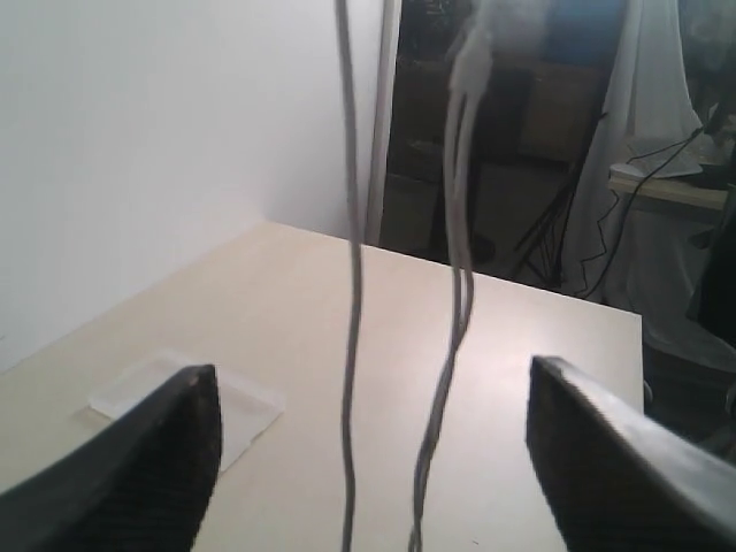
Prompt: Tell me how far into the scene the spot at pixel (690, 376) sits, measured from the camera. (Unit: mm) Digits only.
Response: 2026

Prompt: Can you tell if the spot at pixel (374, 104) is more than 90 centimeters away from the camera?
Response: yes

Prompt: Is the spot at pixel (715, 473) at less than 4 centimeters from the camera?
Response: no

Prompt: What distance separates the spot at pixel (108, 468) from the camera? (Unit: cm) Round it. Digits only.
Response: 8

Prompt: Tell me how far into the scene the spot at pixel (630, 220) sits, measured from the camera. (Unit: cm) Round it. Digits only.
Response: 212

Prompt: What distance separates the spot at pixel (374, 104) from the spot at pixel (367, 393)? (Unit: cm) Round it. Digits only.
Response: 100

